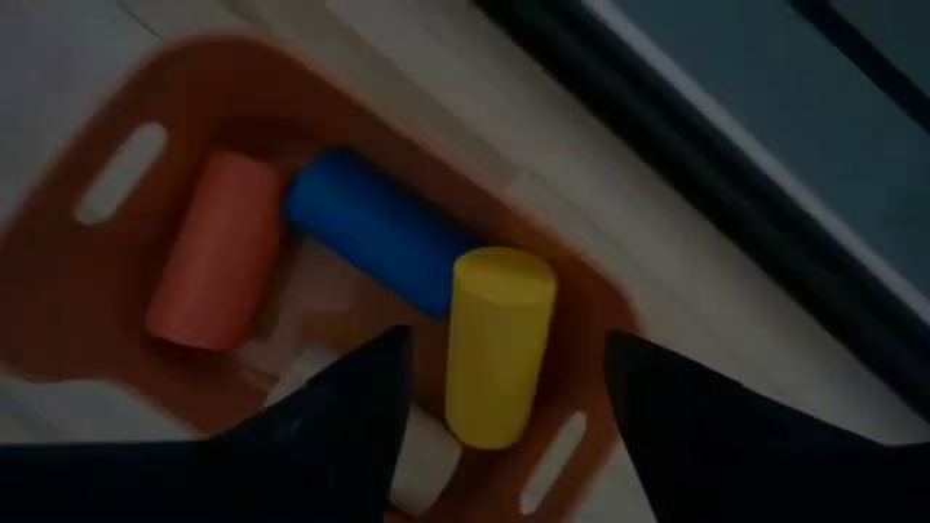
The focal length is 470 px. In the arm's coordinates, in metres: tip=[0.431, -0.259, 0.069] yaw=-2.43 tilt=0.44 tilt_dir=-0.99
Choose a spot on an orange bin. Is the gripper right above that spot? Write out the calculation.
Orange bin: at (234, 95)
Going straight down, the gripper lands at: (503, 338)
Error right in the image ≈ -0.077 m
Error up in the image ≈ 0.069 m
Image right, in the arm's axes = (cos(yaw), sin(yaw)) = (cos(-2.43), sin(-2.43)) = (-0.757, -0.653)
Image up, in the arm's axes = (-sin(yaw), cos(yaw)) = (0.653, -0.757)
Move = error right × image right + error up × image up = -0.077 × (-0.757, -0.653) + 0.069 × (0.653, -0.757) = (0.103, -0.002) m
Goal = tip + move = (0.431, -0.259) + (0.103, -0.002) = (0.534, -0.261) m
Length of the move = √(0.103² + (-0.002)²) = 0.103 m
Lined up (within 0.02 m)? 0.103 ≥ 0.02, so no
